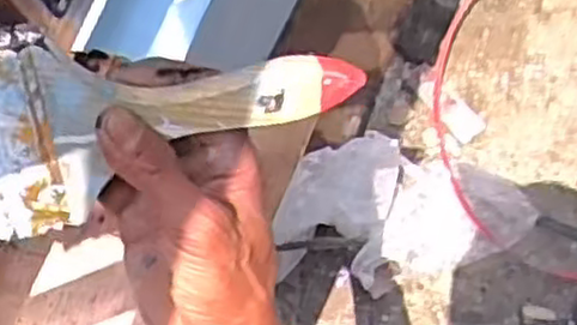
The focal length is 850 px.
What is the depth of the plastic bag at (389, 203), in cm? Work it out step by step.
Endpoints: (298, 162), (519, 241)
True span ~ 24.9 cm
Span in the image = sqrt((519 - 298)**2 + (241 - 162)**2) = 235 px
Distance = focal length * true span / span in the image = 850 * 24.9 / 235 = 90.1 cm
